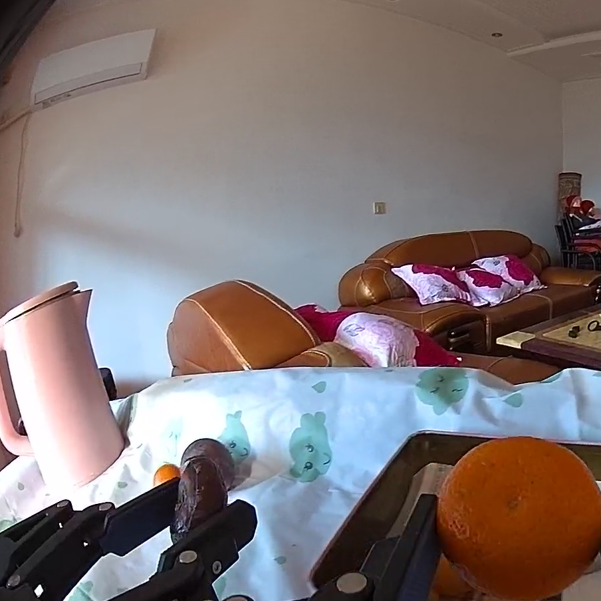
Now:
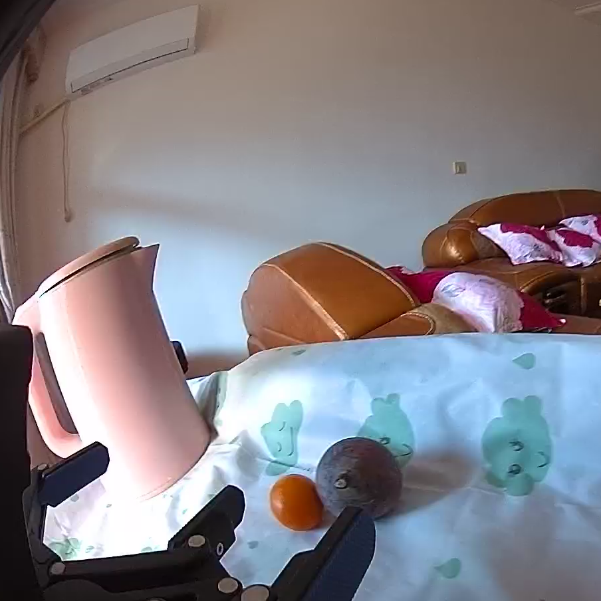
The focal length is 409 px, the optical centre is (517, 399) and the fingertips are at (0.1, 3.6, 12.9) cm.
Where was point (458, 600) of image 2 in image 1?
[247, 544]
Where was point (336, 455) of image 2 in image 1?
[190, 449]
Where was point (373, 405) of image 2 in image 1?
[226, 419]
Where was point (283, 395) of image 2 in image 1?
[173, 412]
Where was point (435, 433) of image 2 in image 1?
[262, 439]
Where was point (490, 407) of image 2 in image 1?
[294, 420]
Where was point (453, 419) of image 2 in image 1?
[272, 429]
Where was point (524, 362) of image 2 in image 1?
[319, 387]
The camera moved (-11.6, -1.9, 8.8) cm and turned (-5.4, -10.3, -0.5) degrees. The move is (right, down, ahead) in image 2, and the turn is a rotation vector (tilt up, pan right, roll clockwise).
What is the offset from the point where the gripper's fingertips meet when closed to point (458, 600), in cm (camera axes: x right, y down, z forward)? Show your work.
Match in image 1: (247, 544)
Lens distortion: too large to triangulate
Estimated depth ≈ 17.4 cm
Right of the camera ≈ -2.8 cm
Down from the camera ≈ 9.4 cm
From the fingertips = (right, down, depth) − fingertips = (-2.8, 9.4, 17.4) − (0.1, 3.6, 12.9) = (-2.9, 5.8, 4.5) cm
Is that point where the fingertips would close? no
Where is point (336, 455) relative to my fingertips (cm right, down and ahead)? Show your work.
Match in image 1: (190, 449)
Lens distortion: too large to triangulate
Estimated depth ≈ 20.9 cm
Right of the camera ≈ -10.1 cm
Down from the camera ≈ 3.1 cm
From the fingertips = (right, down, depth) − fingertips = (-10.1, 3.1, 20.9) − (0.1, 3.6, 12.9) = (-10.2, -0.5, 8.0) cm
Is that point where the fingertips would close? no
